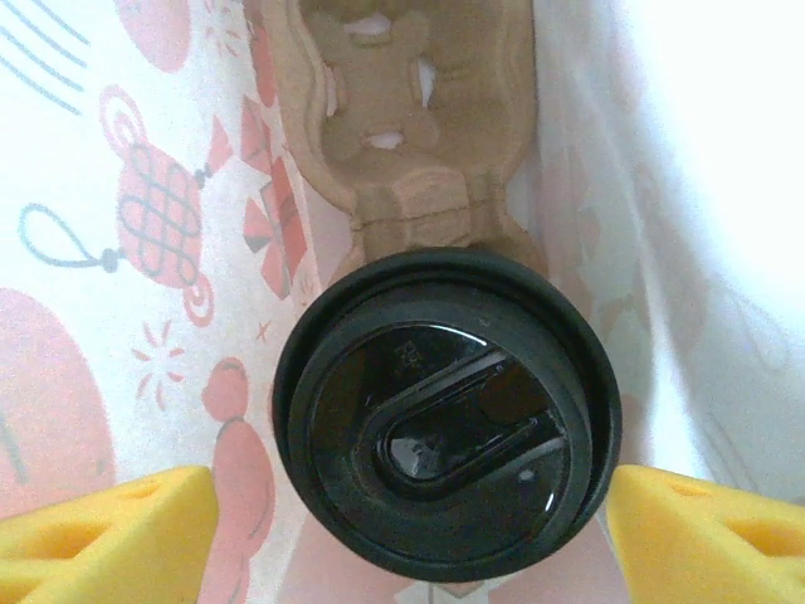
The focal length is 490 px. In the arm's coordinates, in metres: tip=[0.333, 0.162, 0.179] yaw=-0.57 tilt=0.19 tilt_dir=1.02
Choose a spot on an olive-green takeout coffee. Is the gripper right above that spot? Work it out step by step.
Olive-green takeout coffee: pixel (447, 434)
Going straight down, the gripper lands at: (411, 438)
Gap right in the image ≈ 0.008 m
Gap up in the image ≈ 0.002 m
Image right, in the arm's axes = (cos(yaw), sin(yaw)) = (cos(-0.57), sin(-0.57)) = (0.842, -0.540)
Image up, in the arm's axes = (-sin(yaw), cos(yaw)) = (0.540, 0.842)
Move = gap right × image right + gap up × image up = 0.008 × (0.842, -0.540) + 0.002 × (0.540, 0.842) = (0.008, -0.003) m
New position = tip + move = (0.333, 0.162) + (0.008, -0.003) = (0.341, 0.159) m
Length of the move = √(0.008² + (-0.003)²) = 0.009 m
Lined up (within 0.02 m)? 0.009 < 0.02, so yes
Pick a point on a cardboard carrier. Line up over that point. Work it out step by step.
Cardboard carrier: pixel (403, 113)
Going straight down, the gripper lands at: (411, 438)
Gap right in the image ≈ -0.002 m
Gap up in the image ≈ 0.083 m
Image right, in the arm's axes = (cos(yaw), sin(yaw)) = (cos(-0.57), sin(-0.57)) = (0.842, -0.540)
Image up, in the arm's axes = (-sin(yaw), cos(yaw)) = (0.540, 0.842)
Move = gap right × image right + gap up × image up = -0.002 × (0.842, -0.540) + 0.083 × (0.540, 0.842) = (0.043, 0.071) m
New position = tip + move = (0.333, 0.162) + (0.043, 0.071) = (0.376, 0.233) m
Length of the move = √(0.043² + 0.071²) = 0.083 m
Lined up already (within 0.02 m)? 0.083 ≥ 0.02, so no
